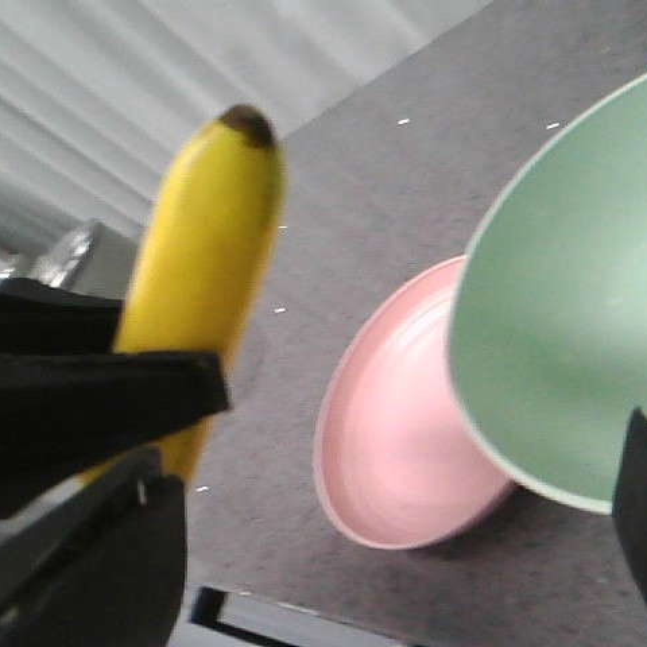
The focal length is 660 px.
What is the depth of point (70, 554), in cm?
8.2
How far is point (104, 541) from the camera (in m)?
0.09
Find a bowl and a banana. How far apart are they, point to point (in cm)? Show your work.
Bowl: pixel (642, 268), depth ≈ 32.7 cm
Banana: pixel (206, 245), depth ≈ 18.3 cm
Difference in the image plane ≈ 17.6 cm
Depth difference = 32.7 - 18.3 = 14.4 cm
Distance = √(difference in the image plane² + depth difference²) = √(17.6² + 14.4²) = 22.7 cm
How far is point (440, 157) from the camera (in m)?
0.62
